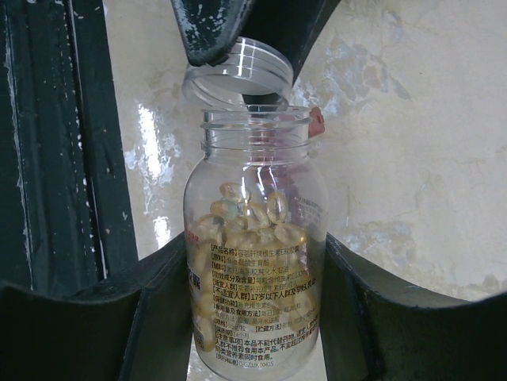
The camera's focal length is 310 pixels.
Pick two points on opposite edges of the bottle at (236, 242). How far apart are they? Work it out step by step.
Actual size ~ 4.7 cm
Edge pixels: (186, 242), (324, 242)
Size in the image = 324 - 186 = 138 px
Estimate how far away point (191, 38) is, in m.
0.095
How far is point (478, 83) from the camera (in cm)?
38.0
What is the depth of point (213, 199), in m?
0.091
